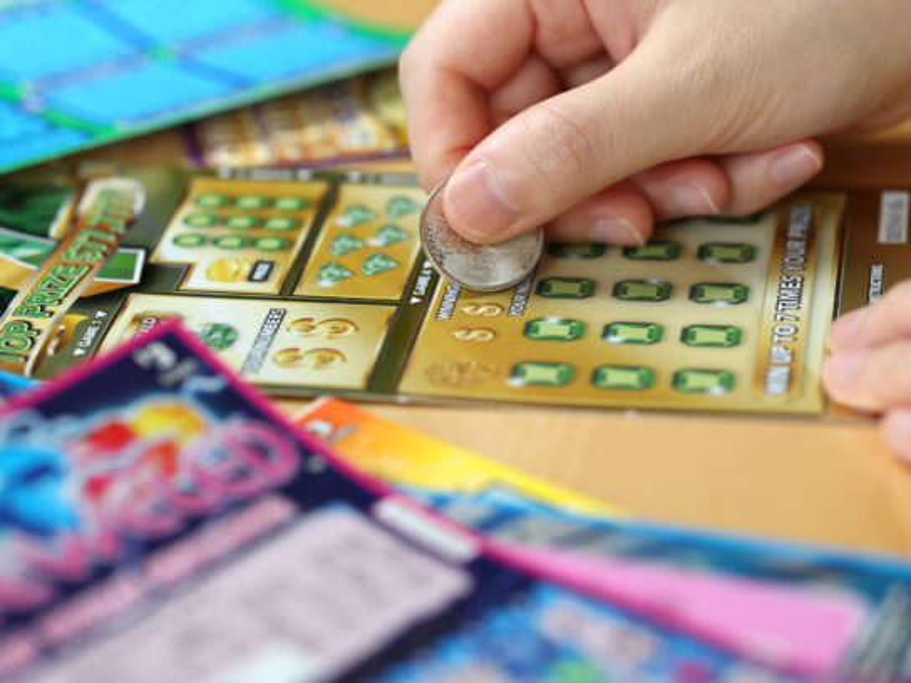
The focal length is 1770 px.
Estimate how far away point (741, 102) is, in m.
0.35
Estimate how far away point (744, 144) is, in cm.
35.8
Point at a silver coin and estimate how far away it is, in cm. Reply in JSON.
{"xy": [474, 255], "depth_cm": 34.6}
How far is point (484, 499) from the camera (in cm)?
29.1
